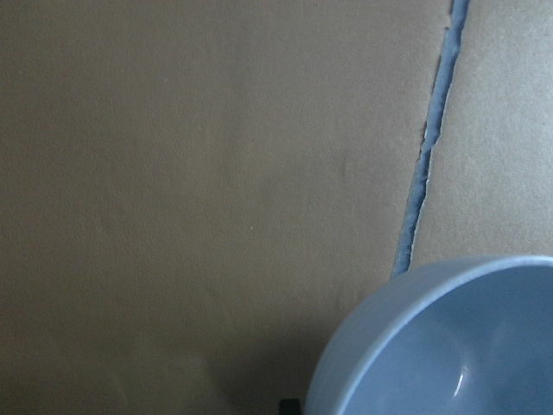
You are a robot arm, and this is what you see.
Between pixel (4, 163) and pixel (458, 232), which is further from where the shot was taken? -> pixel (458, 232)
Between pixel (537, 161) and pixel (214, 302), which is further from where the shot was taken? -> pixel (537, 161)
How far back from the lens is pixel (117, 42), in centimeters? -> 15
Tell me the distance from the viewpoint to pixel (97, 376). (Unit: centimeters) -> 16
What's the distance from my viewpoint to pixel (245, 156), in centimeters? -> 17
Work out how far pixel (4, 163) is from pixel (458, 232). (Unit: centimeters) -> 20
